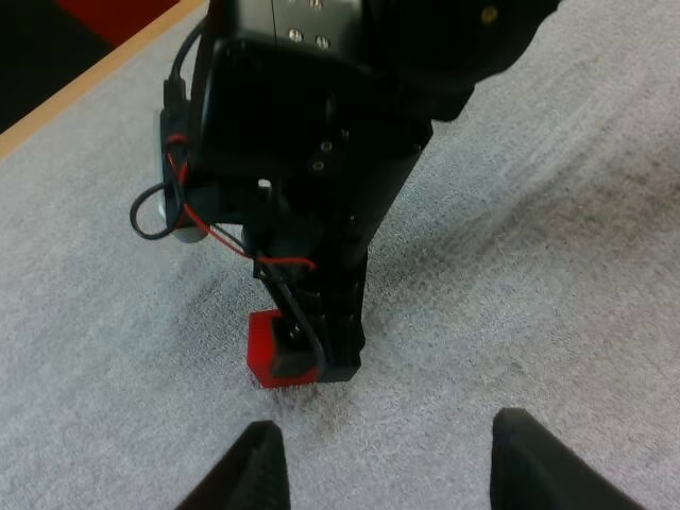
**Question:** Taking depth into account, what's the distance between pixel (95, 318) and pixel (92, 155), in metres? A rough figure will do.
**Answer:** Somewhere around 0.18 metres.

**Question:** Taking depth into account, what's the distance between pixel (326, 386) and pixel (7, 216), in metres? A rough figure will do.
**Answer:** Somewhere around 0.34 metres.

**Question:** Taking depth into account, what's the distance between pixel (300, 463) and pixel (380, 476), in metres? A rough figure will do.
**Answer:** Somewhere around 0.05 metres.

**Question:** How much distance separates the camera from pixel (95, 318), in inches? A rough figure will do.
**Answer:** Maybe 19 inches.

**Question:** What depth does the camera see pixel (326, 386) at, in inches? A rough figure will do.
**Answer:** I'd estimate 17 inches.

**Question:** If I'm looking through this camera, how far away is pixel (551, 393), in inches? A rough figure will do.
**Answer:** I'd say 16 inches.

